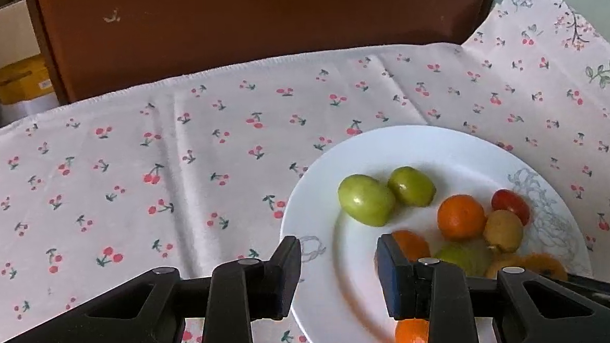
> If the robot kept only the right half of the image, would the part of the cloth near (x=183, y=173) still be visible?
no
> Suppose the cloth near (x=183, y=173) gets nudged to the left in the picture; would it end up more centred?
no
